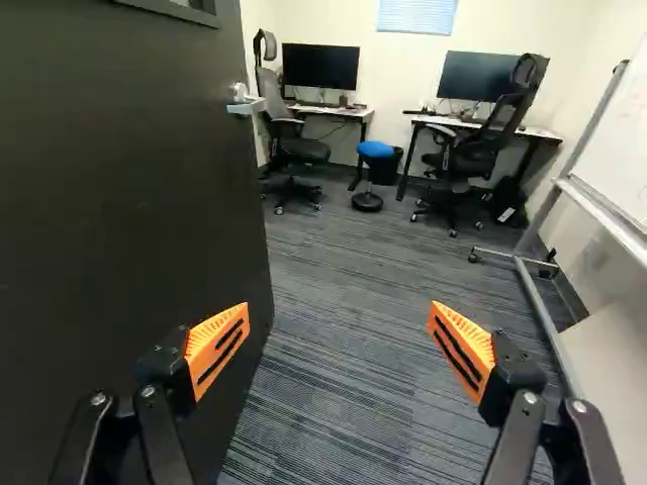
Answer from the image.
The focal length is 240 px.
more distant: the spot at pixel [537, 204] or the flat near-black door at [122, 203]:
The spot at pixel [537, 204].
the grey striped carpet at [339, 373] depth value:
108 cm.
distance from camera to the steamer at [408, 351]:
Not visible.
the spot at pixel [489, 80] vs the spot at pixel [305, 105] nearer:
The spot at pixel [489, 80].
